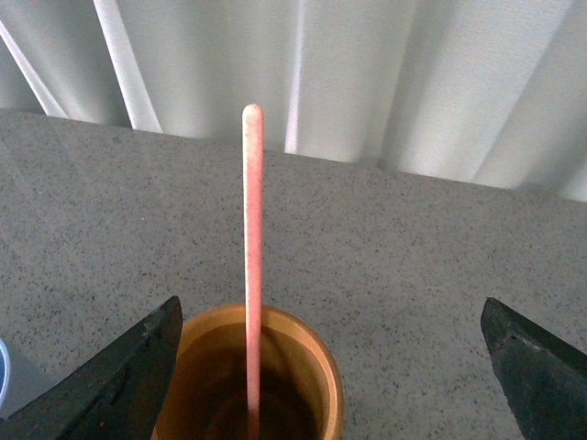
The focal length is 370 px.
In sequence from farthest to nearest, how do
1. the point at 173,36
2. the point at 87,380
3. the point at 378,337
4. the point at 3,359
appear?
1. the point at 173,36
2. the point at 378,337
3. the point at 3,359
4. the point at 87,380

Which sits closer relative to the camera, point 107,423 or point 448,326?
point 107,423

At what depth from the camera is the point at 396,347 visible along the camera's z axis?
287 mm

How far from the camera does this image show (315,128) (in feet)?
1.32

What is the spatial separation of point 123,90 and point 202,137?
10.1 cm

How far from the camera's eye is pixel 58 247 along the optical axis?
1.111 feet

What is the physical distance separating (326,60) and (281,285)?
0.21m

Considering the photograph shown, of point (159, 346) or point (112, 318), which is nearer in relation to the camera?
point (159, 346)

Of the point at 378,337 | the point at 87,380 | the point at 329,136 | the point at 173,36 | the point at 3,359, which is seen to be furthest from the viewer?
the point at 329,136

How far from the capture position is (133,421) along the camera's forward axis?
76mm

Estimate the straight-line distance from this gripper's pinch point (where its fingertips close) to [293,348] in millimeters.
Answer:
74

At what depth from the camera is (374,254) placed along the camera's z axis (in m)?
0.34

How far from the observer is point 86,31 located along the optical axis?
1.294 feet

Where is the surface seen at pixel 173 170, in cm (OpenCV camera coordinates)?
(-13.5, -6.2, 40.9)

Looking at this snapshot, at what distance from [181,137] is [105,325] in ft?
0.81

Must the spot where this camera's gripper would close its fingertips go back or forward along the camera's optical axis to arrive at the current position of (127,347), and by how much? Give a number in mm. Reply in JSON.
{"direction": "back", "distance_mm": 24}

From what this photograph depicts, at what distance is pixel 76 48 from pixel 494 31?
420mm

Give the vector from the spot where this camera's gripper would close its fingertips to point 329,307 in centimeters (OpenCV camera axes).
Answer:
(2.2, 4.7, 20.6)

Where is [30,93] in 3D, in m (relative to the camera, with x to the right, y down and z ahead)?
(-0.341, -0.170, 0.469)

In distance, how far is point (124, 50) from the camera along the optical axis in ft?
1.20

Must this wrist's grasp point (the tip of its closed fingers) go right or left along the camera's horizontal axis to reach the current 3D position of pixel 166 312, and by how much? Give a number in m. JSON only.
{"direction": "left", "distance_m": 0.039}

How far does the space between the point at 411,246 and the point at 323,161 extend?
5.63 inches

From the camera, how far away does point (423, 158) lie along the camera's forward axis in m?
0.41

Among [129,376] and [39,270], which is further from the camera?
[39,270]

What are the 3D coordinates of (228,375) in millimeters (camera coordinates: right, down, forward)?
(-34, 79, 191)

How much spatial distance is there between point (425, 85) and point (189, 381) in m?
0.33

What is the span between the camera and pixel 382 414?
0.837 ft
